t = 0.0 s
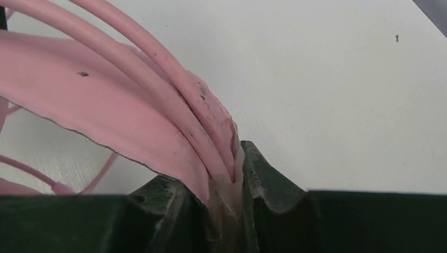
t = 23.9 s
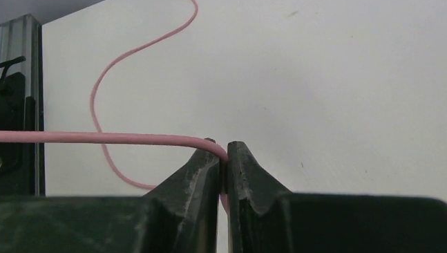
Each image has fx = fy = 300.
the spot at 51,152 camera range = 42.0cm.
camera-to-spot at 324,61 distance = 41.3cm.
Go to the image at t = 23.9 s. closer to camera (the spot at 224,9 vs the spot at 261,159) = The spot at 261,159.
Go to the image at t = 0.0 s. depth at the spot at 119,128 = 8.2cm.
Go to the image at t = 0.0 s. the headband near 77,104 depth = 8.1cm.
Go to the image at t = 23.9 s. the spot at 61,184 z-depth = 39.0cm.
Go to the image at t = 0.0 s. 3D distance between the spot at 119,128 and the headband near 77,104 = 1.3cm.
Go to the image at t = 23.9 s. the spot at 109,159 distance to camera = 39.2cm.
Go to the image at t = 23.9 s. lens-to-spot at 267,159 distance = 35.3cm.
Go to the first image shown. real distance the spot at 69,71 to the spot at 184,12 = 34.5cm.
